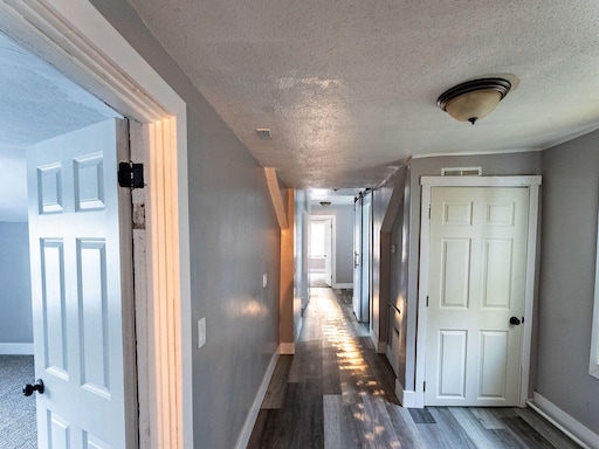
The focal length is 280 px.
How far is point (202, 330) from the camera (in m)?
1.339
